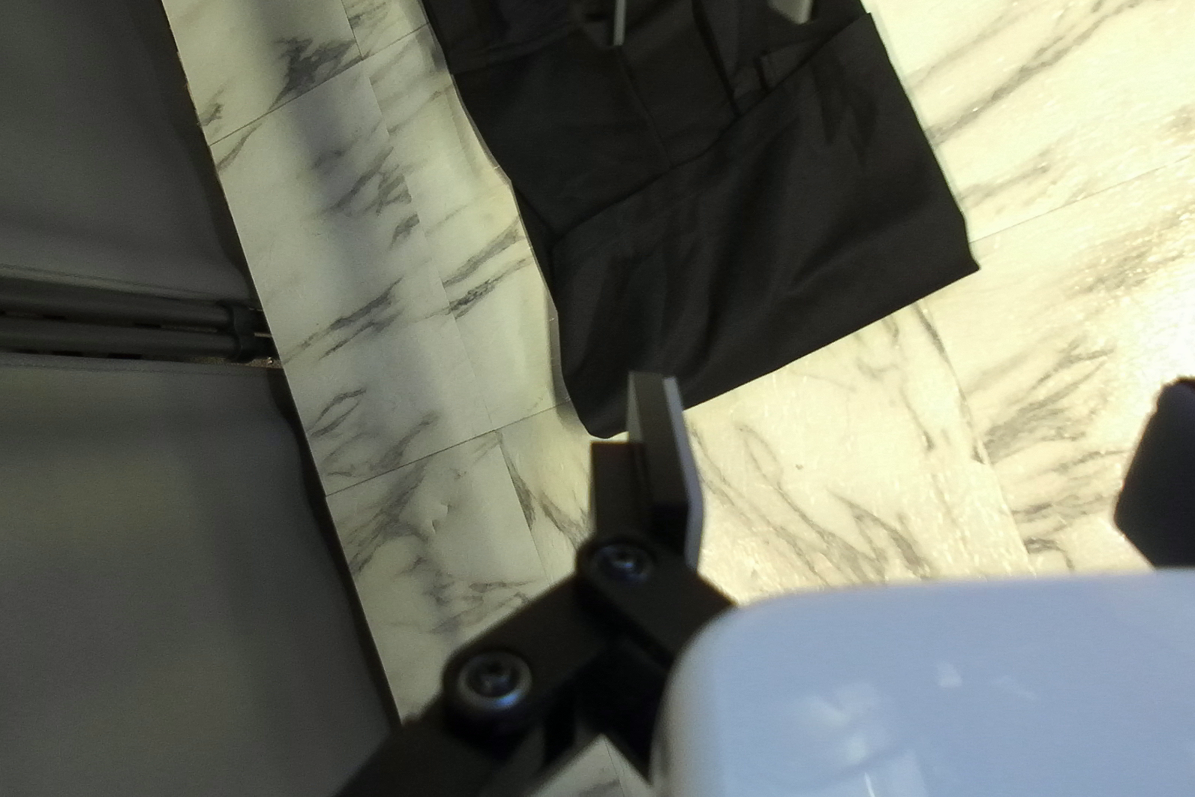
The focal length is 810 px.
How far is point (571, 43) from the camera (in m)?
0.569
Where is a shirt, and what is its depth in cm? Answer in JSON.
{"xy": [768, 228], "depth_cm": 52.3}
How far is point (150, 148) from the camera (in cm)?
64.8
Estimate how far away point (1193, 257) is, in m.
0.474
